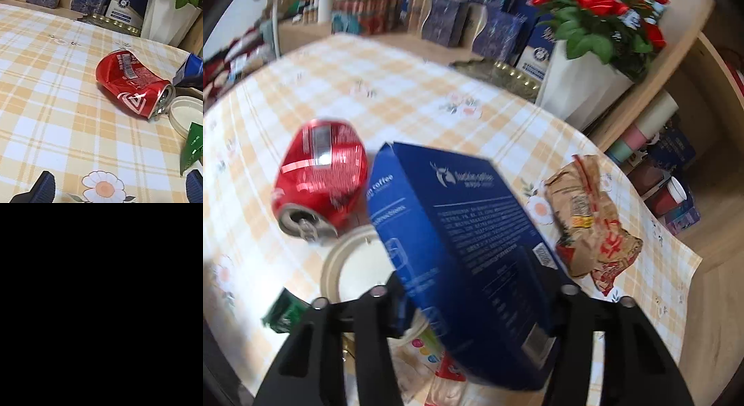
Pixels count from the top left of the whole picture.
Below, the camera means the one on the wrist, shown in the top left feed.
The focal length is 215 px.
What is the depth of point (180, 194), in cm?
20.4
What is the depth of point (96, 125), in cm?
23.8
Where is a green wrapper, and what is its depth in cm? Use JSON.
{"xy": [196, 144], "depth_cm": 22.4}
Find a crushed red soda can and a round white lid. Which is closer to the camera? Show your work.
Crushed red soda can: at (134, 82), depth ≈ 28.0 cm
Round white lid: at (194, 115), depth ≈ 33.5 cm
Depths: 28.0 < 33.5
Closer: crushed red soda can
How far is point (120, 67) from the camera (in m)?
0.284
